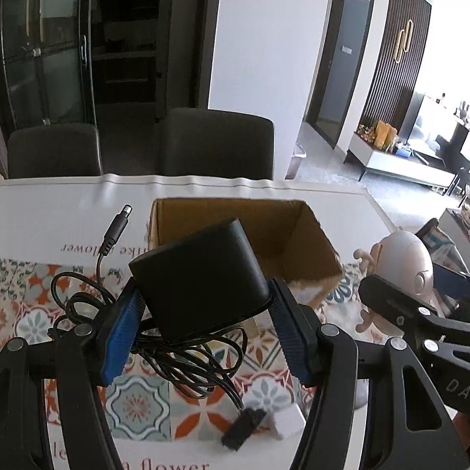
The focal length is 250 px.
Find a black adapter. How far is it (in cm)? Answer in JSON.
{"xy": [200, 284], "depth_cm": 10.1}
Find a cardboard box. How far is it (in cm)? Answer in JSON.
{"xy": [290, 246], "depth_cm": 42.3}
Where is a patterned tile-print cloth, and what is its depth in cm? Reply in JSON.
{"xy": [11, 302], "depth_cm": 34.0}
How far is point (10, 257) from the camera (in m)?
0.411
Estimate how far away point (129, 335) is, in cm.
8.8
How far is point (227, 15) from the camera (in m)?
0.960
